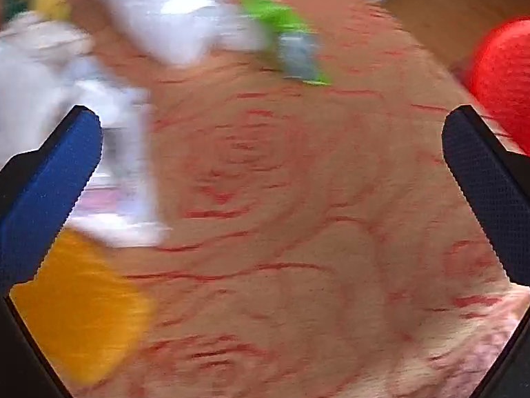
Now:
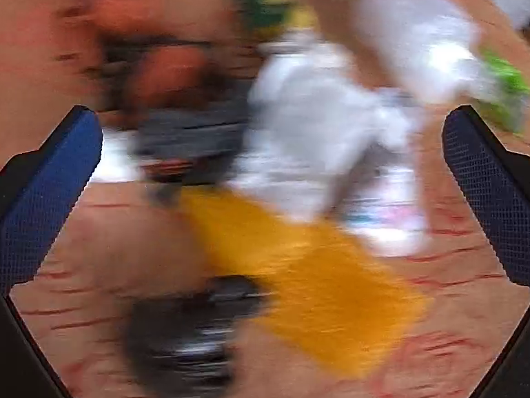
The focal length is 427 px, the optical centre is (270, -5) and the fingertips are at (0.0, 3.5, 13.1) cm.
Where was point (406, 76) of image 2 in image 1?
[144, 39]
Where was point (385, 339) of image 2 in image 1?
[113, 344]
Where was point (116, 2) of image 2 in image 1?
out of view
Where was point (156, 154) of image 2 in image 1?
out of view
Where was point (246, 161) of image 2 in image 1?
out of view
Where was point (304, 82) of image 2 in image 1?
out of view
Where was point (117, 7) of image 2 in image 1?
out of view
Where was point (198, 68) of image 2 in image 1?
out of view
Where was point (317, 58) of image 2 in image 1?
[30, 40]
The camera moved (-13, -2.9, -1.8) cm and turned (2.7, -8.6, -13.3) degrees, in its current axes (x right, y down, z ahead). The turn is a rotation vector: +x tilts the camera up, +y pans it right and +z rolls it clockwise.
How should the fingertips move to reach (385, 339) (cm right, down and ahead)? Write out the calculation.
In image 1: (113, 344)
Lens distortion: too large to triangulate
Estimated depth: about 14.2 cm
Right of the camera: about 5.3 cm
Down from the camera: about 15.7 cm
From the fingertips = (right, down, depth) - fingertips = (5.3, 15.7, 14.2) - (0.0, 3.5, 13.1) = (5.3, 12.2, 1.1) cm
Between the fingers? no
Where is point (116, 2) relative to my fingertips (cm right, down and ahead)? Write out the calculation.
In image 1: out of view, so can't triangulate
Estimated depth: about 23.2 cm
Right of the camera: about -8.7 cm
Down from the camera: about 0.4 cm
From the fingertips = (right, down, depth) - fingertips = (-8.7, 0.4, 23.2) - (0.0, 3.5, 13.1) = (-8.7, -3.1, 10.1) cm
Between the fingers? no
